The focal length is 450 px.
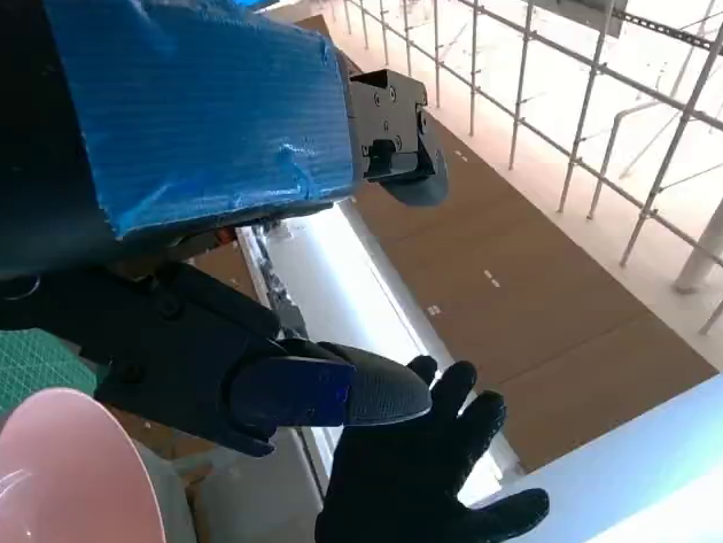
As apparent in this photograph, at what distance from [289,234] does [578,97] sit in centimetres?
207.2

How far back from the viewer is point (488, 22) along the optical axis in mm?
3328

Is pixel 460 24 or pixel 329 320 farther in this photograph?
pixel 460 24

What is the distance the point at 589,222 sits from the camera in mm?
2834

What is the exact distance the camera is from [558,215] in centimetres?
288.8

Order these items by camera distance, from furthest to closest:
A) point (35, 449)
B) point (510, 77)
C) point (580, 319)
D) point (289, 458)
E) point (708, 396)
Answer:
point (510, 77) → point (580, 319) → point (289, 458) → point (708, 396) → point (35, 449)

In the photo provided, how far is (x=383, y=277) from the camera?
252.3 centimetres

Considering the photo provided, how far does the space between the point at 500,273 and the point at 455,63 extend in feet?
7.28

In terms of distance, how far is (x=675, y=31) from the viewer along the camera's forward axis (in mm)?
2183

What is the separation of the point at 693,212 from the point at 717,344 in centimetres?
75.0

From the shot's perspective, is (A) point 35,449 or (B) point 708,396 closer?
(A) point 35,449

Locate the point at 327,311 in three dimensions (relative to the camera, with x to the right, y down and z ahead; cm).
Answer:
(-19.6, 23.2, 260.2)

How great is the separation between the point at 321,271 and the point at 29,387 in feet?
7.82

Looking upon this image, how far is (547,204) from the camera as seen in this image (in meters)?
2.97

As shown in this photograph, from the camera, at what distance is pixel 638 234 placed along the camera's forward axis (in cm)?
259.4

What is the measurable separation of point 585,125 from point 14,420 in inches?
126.92

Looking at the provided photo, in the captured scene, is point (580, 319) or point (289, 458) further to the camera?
point (580, 319)

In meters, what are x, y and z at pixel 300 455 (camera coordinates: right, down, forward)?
(-0.211, 0.630, 1.532)

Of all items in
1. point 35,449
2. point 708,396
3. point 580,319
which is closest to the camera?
point 35,449

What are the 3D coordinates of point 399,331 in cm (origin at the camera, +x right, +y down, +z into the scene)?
(20.8, 32.4, 244.5)

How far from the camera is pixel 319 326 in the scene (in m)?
2.54

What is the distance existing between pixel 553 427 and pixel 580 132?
1.94 m

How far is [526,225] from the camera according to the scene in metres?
2.54
